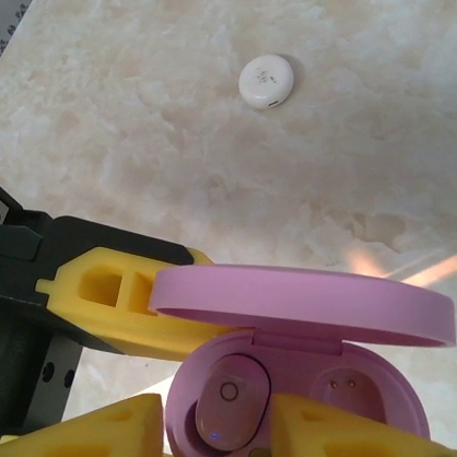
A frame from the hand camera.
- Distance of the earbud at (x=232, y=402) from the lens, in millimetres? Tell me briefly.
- The earbud at (x=232, y=402) sits 98mm from the camera.
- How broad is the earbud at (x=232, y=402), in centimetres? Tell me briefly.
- A gripper closing on the earbud at (x=232, y=402) needs an opening of about 1.5cm.
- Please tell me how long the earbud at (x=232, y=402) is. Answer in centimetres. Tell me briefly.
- The actual length of the earbud at (x=232, y=402) is close to 2.1cm.
